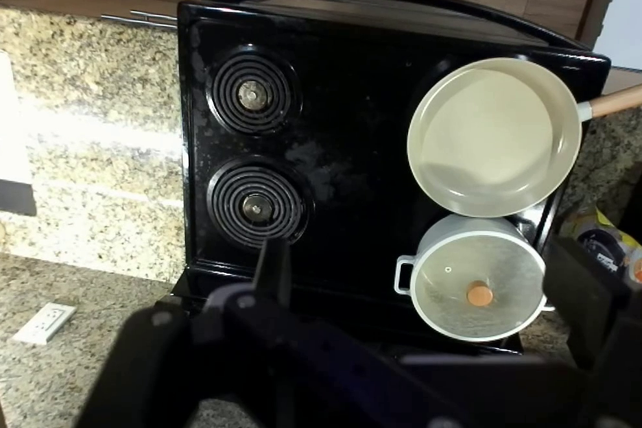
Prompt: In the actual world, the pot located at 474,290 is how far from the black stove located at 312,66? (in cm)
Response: I get 49.8 cm.

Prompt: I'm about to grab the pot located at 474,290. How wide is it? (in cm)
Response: About 23.9 cm.

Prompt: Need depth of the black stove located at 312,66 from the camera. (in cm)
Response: It's roughly 85.3 cm from the lens.

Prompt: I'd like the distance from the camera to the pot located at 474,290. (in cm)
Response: Depth: 86.1 cm.

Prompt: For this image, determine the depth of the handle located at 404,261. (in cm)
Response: 89.9 cm or so.

